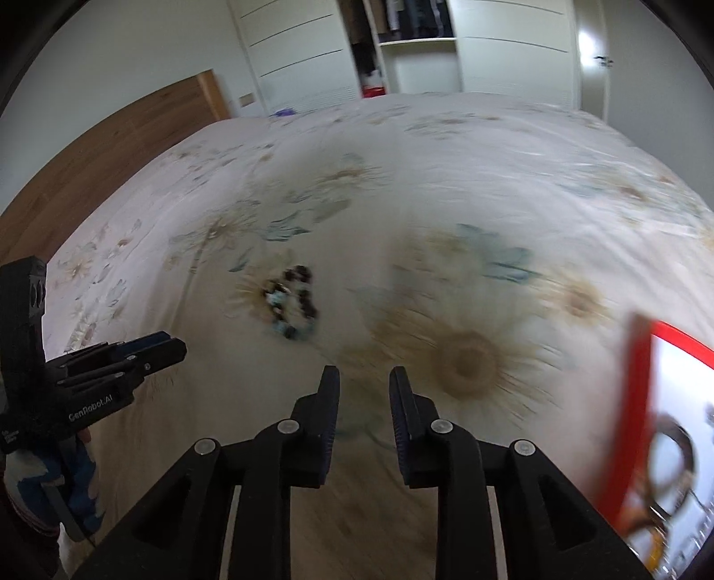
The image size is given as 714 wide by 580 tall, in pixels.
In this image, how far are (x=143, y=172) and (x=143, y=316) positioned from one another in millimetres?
877

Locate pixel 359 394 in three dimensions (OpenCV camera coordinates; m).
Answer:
(-0.002, 0.061, 0.179)

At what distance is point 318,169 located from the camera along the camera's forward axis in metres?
0.412

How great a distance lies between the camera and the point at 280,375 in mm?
202

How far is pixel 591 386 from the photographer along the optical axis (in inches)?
5.21

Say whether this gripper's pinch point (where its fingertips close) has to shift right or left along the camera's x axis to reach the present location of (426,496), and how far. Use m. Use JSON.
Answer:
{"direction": "right", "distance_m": 0.035}

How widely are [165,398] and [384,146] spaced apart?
47.8cm

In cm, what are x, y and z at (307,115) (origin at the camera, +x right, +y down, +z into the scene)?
(-22.6, -76.8, 91.3)

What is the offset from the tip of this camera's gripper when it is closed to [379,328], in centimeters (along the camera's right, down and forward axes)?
(1.1, -1.9, 7.5)

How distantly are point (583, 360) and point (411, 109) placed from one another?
779mm

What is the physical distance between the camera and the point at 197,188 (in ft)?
1.807

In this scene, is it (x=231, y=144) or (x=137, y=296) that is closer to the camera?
(x=137, y=296)

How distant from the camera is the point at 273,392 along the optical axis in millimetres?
193

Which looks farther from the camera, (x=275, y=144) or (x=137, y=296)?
(x=275, y=144)

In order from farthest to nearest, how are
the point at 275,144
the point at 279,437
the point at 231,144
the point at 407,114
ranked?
the point at 231,144
the point at 275,144
the point at 407,114
the point at 279,437

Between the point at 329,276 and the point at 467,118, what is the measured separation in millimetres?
554

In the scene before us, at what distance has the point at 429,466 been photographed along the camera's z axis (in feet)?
0.220

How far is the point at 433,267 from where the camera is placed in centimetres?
21.2

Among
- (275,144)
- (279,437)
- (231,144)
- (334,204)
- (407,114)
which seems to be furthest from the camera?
(231,144)

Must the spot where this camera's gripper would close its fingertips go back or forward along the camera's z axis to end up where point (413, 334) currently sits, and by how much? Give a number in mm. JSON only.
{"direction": "forward", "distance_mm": 64}

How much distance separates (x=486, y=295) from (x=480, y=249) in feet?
0.149

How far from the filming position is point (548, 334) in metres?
0.161

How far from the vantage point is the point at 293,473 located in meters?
0.066

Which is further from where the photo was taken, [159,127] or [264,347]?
[159,127]

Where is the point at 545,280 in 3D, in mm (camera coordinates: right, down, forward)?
(142, -19, 181)

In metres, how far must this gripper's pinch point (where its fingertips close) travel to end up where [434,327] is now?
0.081

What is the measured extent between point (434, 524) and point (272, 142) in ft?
2.870
